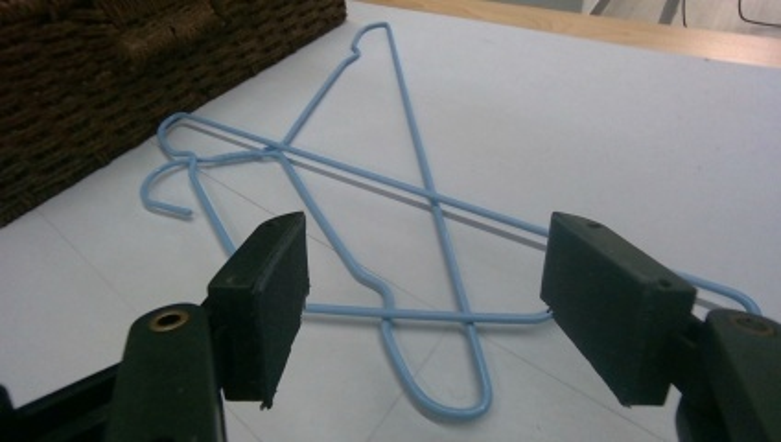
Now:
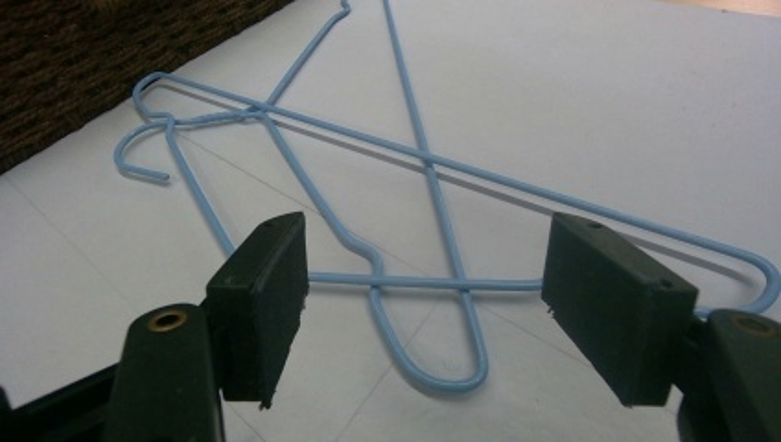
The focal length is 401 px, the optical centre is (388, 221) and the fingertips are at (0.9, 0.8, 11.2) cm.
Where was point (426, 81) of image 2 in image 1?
[431, 124]
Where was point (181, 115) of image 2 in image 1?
[202, 153]
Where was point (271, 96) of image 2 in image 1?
[287, 136]
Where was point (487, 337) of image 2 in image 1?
[491, 367]
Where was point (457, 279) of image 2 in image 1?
[462, 312]
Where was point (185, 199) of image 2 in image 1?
[207, 234]
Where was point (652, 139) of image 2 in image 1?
[643, 180]
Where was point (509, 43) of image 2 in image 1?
[508, 88]
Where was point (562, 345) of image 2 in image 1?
[562, 376]
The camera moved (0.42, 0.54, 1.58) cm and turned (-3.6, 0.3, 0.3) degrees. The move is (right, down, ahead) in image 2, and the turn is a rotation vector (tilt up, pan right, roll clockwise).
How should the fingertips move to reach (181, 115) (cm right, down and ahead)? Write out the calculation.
In image 1: (202, 153)
Lens distortion: small
Without the rotation = (202, 153) rotated by (3.6, -0.3, -0.3) degrees = (197, 128)
Shift in x = 197 - 181 = 16 px
Pixels from centre = 197 - 388 = -191 px
Depth = (focal length * move right - pixels from centre * move ahead) / shift = (401 * 0.42 - (-191) * 1.58) / 16 = (168.42 - (-301.78)) / 16 = 470.2 / 16 = 29.4 cm
Right of the camera: about -15.3 cm
Down from the camera: about -7.9 cm
From the fingertips = (right, down, depth) - fingertips = (-15.3, -7.9, 29.4) - (0.9, 0.8, 11.2) = (-16.2, -8.7, 18.2) cm
Between the fingers? no
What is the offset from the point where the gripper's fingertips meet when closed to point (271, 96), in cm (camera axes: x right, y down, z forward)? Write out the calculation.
In image 1: (287, 136)
Lens distortion: small
Without the rotation = (287, 136) rotated by (3.6, -0.3, -0.3) degrees = (283, 110)
Shift in y = 110 - 96 = 14 px
Pixels from centre = 110 - 221 = -111 px
Depth = (focal length * move down - pixels from centre * move ahead) / shift = (401 * 0.54 - (-111) * 1.58) / 14 = (216.54 - (-175.38)) / 14 = 391.92 / 14 = 28.0 cm
Right of the camera = (x - centre x) * depth / focal length = (271 - 388) * 28.0 / 401 = -8.2 cm
Down from the camera = (y - centre y) * depth / focal length = (96 - 221) * 28.0 / 401 = -8.7 cm
From the fingertips = (right, down, depth) - fingertips = (-8.2, -8.7, 28.0) - (0.9, 0.8, 11.2) = (-9.1, -9.5, 16.8) cm
Between the fingers? no
